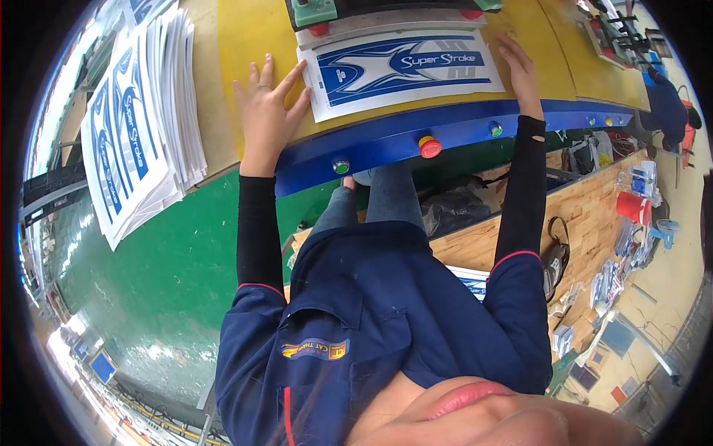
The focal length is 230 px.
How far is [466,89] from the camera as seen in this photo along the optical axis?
29.6 centimetres

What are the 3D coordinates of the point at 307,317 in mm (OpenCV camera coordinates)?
(-77, 111, 255)

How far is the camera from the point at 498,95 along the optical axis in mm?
302

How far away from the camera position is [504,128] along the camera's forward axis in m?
0.370

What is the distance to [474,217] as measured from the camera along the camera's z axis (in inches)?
39.77

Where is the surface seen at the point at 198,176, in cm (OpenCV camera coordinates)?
(-27.1, -7.8, 27.8)

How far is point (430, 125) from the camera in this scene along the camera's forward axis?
1.127ft

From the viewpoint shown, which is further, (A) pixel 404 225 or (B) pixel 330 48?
(A) pixel 404 225

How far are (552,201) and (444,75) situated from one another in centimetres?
71.8

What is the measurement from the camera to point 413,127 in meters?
0.343

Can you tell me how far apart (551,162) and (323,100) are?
5.304 feet

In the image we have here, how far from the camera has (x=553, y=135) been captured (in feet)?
4.225

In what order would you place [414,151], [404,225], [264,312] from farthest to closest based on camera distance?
[404,225] → [414,151] → [264,312]

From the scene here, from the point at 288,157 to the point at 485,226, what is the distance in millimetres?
621

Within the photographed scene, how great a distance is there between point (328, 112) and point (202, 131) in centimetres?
23.4

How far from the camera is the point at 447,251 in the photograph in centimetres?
69.1

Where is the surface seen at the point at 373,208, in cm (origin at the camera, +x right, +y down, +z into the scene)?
(0.7, -5.1, 64.7)

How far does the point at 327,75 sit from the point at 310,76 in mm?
25

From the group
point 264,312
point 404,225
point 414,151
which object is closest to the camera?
point 264,312

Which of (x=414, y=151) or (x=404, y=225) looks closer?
(x=414, y=151)

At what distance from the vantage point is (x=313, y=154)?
0.355 metres

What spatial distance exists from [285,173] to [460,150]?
139.1cm

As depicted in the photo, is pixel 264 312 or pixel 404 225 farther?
pixel 404 225
